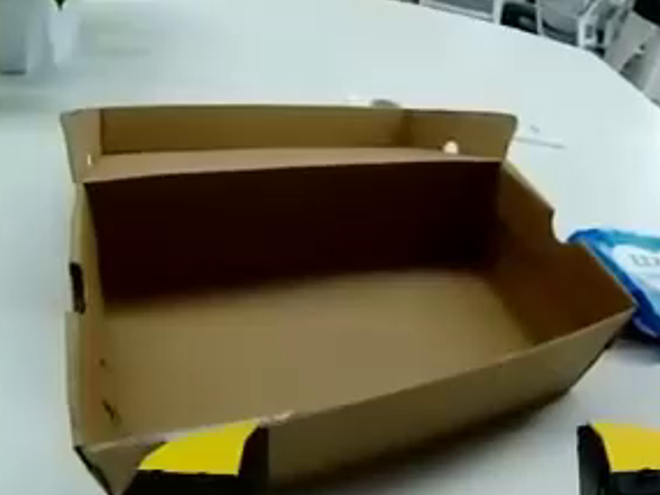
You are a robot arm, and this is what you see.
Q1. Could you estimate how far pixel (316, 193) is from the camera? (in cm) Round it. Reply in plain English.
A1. The distance between the lens and pixel (316, 193) is 30 centimeters.

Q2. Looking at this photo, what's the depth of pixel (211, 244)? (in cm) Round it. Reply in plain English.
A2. Along the camera's viewing axis, pixel (211, 244) is 30 centimeters out.

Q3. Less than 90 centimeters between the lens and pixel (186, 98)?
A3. Yes.

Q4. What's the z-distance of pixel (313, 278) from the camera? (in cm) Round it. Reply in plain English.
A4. The estimated depth of pixel (313, 278) from the camera is 34 centimeters.

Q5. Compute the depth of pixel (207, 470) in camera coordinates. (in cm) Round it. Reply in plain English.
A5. As far as I can tell, pixel (207, 470) is 9 centimeters from the camera.

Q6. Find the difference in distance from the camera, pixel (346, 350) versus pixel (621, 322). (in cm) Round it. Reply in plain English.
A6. Relative to pixel (621, 322), pixel (346, 350) is further back by 6 centimeters.

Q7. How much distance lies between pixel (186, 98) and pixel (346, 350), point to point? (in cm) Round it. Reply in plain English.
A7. Measured point to point, pixel (186, 98) and pixel (346, 350) are 35 centimeters apart.

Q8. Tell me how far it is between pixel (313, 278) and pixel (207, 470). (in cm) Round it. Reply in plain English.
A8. The 3D distance between pixel (313, 278) and pixel (207, 470) comes to 25 centimeters.

